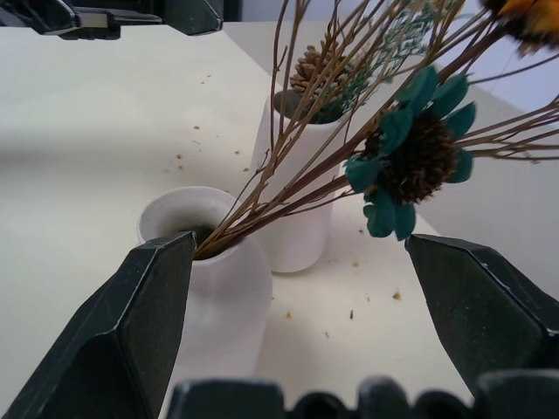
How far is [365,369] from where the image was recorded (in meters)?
0.253

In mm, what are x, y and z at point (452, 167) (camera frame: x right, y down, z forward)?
(57, -13, 111)

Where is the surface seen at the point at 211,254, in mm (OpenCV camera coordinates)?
(-31, 22, 165)

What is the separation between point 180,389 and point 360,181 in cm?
8.6

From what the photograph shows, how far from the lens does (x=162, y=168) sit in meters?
0.380

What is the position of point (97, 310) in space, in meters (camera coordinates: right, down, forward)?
(-0.032, 0.018, 0.061)

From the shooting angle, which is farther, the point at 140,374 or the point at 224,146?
the point at 224,146

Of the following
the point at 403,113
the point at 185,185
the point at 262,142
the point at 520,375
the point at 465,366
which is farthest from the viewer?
the point at 185,185

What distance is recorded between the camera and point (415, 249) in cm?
10.6

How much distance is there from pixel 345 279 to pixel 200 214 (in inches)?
7.03

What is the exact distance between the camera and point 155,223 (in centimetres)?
16.3

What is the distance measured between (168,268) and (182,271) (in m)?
0.013

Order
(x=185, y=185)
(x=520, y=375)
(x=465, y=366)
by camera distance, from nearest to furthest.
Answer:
(x=520, y=375), (x=465, y=366), (x=185, y=185)

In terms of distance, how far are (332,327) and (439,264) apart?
8.07 inches

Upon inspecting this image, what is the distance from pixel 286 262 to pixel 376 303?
0.281 feet

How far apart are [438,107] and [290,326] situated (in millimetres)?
205

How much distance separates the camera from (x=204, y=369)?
7.14 inches

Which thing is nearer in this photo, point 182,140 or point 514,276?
point 514,276

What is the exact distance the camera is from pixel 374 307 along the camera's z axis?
11.57 inches

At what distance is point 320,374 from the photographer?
0.245 meters

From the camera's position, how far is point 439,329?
0.284 feet

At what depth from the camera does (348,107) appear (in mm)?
230

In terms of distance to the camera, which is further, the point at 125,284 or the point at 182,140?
the point at 182,140
